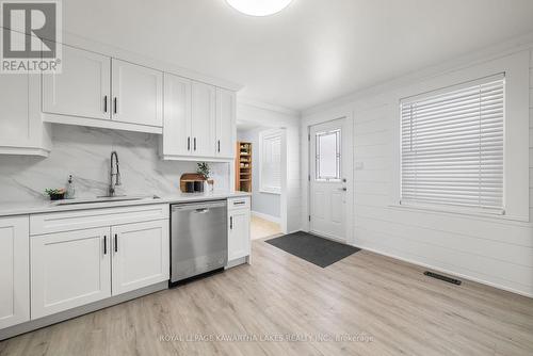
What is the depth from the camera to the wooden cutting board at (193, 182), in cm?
301.4
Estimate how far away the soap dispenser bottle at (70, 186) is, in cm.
222.7
